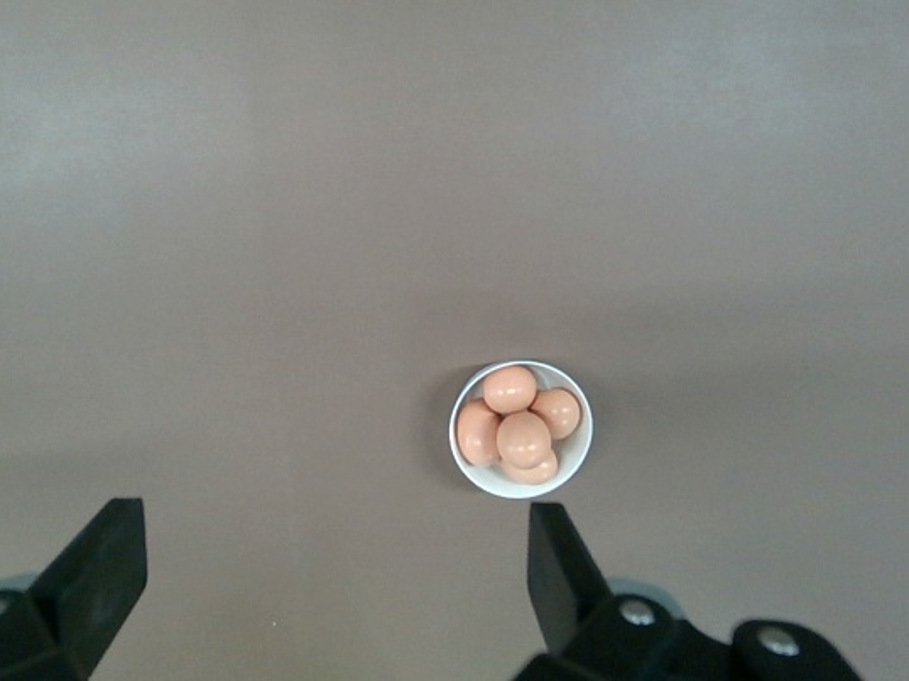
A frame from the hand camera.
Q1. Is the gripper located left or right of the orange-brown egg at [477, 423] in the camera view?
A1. left

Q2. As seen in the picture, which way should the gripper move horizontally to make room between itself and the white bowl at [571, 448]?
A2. left

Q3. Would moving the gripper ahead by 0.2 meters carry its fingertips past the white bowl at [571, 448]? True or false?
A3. false

